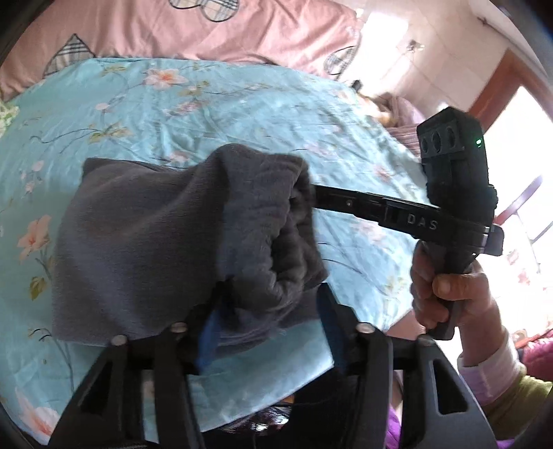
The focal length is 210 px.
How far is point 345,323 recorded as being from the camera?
0.08m

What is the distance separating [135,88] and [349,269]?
1.735 feet

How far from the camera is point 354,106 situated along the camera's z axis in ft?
1.99

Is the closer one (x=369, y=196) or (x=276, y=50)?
(x=369, y=196)

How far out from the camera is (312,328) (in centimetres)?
18.7

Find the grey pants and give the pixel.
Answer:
(166, 241)

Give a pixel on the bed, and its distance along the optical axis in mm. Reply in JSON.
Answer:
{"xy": [241, 114], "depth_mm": 349}

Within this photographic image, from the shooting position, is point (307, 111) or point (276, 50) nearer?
point (307, 111)

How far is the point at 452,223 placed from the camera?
96mm

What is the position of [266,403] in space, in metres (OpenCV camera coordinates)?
(-0.005, 0.165, 0.157)

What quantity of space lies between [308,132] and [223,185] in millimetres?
331

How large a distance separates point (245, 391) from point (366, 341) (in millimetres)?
144

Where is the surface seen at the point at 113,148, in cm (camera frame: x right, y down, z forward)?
(-22.9, -12.1, 22.9)

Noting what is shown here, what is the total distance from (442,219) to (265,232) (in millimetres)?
105

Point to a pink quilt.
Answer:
[214, 31]

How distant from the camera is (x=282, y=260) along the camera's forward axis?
0.10m

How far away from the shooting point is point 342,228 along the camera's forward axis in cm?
26.6

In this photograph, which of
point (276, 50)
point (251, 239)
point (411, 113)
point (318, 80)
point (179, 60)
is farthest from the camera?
point (411, 113)

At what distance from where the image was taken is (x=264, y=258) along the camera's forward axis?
0.305ft

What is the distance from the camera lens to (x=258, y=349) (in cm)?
17.0
